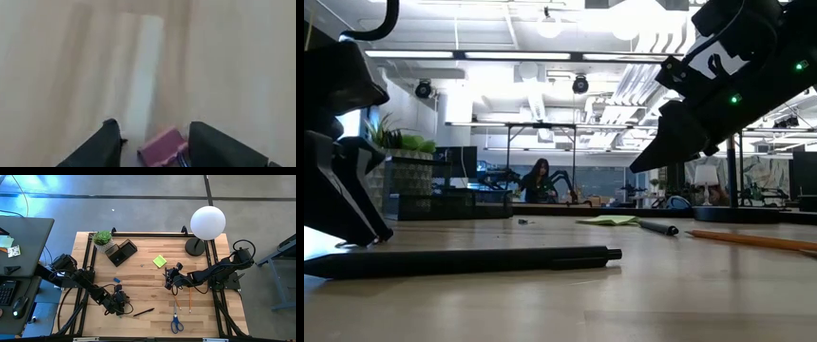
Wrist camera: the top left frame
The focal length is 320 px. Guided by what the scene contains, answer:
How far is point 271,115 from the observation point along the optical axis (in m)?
0.12

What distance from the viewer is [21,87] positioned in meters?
0.12

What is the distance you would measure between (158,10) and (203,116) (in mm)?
50

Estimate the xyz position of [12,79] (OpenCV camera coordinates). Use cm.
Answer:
(-5.2, -0.2, 11.9)

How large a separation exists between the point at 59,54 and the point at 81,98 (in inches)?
0.84

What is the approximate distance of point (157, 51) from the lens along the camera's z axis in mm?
128

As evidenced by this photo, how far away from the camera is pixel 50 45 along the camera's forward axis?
126 mm

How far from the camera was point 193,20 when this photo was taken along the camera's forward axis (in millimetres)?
135

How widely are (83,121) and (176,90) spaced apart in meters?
0.04

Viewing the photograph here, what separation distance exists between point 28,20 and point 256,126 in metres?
0.10

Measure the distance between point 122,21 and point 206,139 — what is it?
6.5 cm

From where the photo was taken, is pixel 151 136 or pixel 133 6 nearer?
pixel 151 136

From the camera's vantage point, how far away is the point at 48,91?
11.8 cm

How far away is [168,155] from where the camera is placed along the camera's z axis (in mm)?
105

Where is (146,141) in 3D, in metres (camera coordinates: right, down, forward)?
(-0.001, 0.021, 0.112)

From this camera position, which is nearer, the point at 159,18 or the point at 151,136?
the point at 151,136

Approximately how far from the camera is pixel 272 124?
0.12 metres

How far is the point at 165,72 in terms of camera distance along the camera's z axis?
0.12 meters

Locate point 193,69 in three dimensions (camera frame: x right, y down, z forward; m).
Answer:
(0.018, -0.006, 0.125)

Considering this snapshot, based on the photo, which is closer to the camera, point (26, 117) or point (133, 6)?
point (26, 117)
